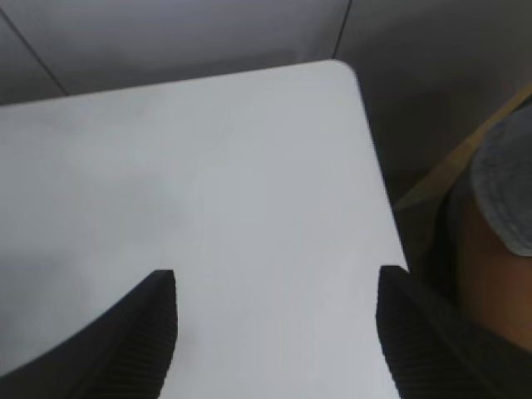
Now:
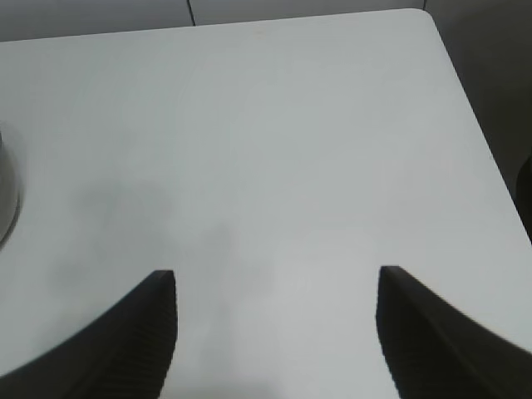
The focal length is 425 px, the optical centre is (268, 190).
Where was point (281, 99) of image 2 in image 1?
[241, 277]
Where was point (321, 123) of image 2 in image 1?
[281, 304]
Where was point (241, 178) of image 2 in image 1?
[214, 381]
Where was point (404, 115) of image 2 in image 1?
[354, 287]
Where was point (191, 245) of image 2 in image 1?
out of view
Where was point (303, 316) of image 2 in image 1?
out of view
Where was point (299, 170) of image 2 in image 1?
[267, 365]
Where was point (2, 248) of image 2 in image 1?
out of view
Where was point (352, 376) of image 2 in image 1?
out of view
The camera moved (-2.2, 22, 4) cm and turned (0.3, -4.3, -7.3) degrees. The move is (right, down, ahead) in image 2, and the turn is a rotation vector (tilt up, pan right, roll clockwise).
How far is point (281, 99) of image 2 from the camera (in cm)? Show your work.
Same point in image 1: (241, 277)
Lens distortion: small
With the camera's turn undone = (241, 277) rotated by (-0.3, 4.3, 7.3) degrees = (262, 277)
Parallax in y = 277 - 99 = 178 px
Pixels from centre = 277 - 190 = 87 px
Depth = (focal length * move down - pixels from centre * move ahead) / parallax = (425 * 22 - 87 * 4) / 178 = (9350 - 348) / 178 = 9002 / 178 = 50.6 cm
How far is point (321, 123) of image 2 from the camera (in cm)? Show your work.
Same point in image 1: (281, 304)
Lens distortion: small
With the camera's turn undone = (281, 304) rotated by (-0.3, 4.3, 7.3) degrees = (298, 310)
Parallax in y = 310 - 123 = 187 px
Pixels from centre = 310 - 190 = 120 px
Depth = (focal length * move down - pixels from centre * move ahead) / parallax = (425 * 22 - 120 * 4) / 187 = (9350 - 480) / 187 = 8870 / 187 = 47.4 cm
